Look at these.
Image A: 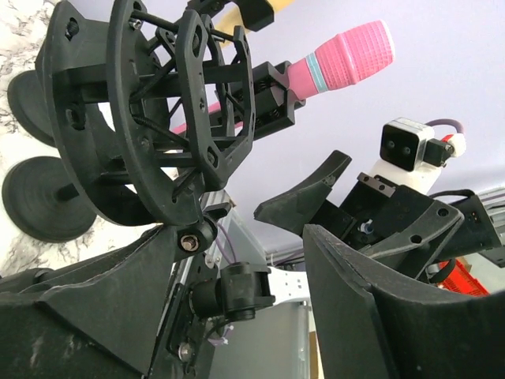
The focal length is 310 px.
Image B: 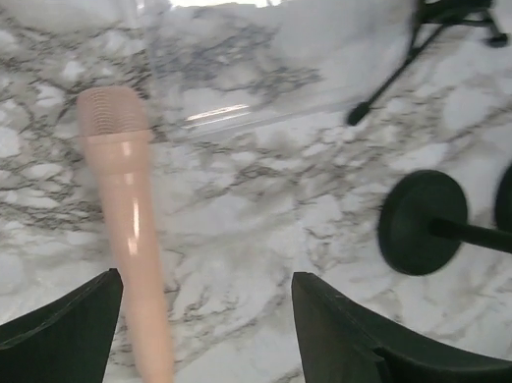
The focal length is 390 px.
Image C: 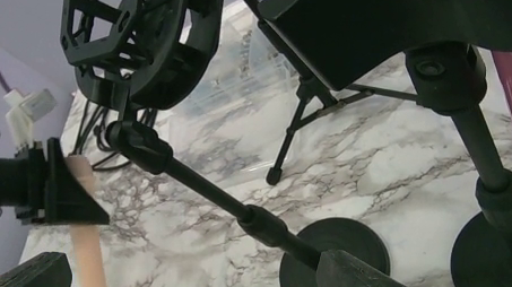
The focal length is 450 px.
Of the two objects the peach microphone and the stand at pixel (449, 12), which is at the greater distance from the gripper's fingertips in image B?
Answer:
stand
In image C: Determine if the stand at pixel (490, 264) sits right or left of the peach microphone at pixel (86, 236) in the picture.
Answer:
right
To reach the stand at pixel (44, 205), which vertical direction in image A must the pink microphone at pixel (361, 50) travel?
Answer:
down
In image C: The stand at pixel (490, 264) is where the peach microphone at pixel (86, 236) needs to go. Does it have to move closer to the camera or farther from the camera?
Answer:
closer
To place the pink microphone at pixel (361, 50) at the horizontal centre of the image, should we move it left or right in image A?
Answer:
left
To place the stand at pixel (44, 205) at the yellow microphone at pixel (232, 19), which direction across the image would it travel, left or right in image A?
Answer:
right
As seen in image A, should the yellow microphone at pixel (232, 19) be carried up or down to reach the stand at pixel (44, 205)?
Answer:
down
